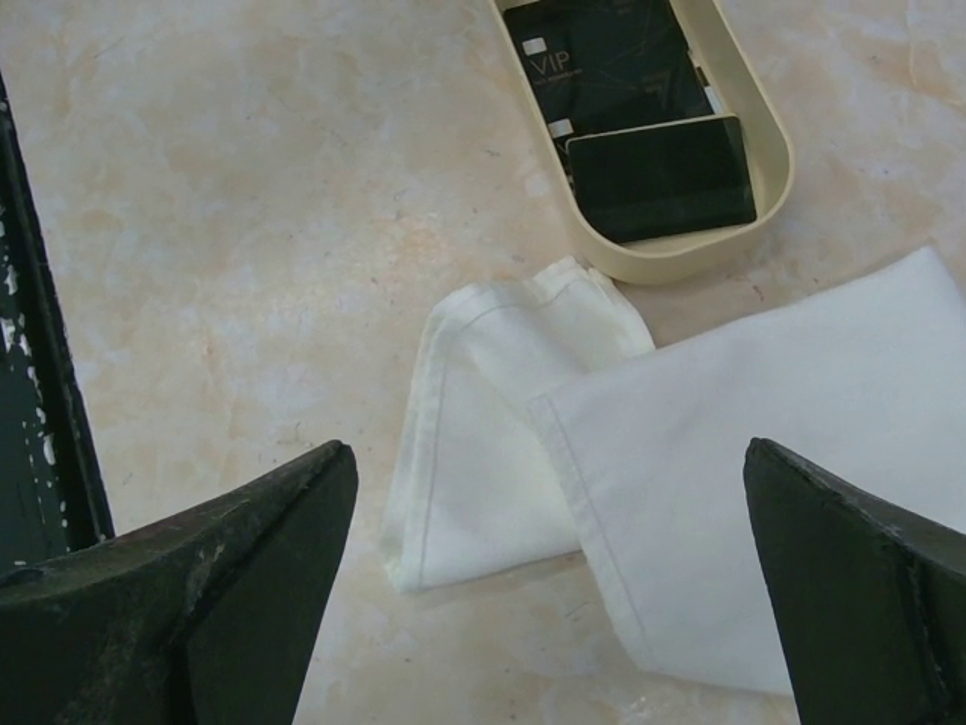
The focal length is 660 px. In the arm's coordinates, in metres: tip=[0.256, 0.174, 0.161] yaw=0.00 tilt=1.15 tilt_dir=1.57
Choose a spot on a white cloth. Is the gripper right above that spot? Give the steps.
White cloth: at (519, 336)
Where the gripper would land: (554, 501)
Gap right in the image ≈ -0.014 m
Gap up in the image ≈ 0.067 m
Image right, in the arm's axes = (cos(yaw), sin(yaw)) = (cos(0.00), sin(0.00)) = (1.000, 0.000)
Image up, in the arm's axes = (-sin(yaw), cos(yaw)) = (0.000, 1.000)
Move = gap right × image right + gap up × image up = -0.014 × (1.000, 0.000) + 0.067 × (0.000, 1.000) = (-0.014, 0.067) m
Goal = tip + move = (0.256, 0.174) + (-0.014, 0.067) = (0.242, 0.241) m
Distance to move = √((-0.014)² + 0.067²) = 0.068 m
Lined up (within 0.02 m)? 0.068 ≥ 0.02, so no
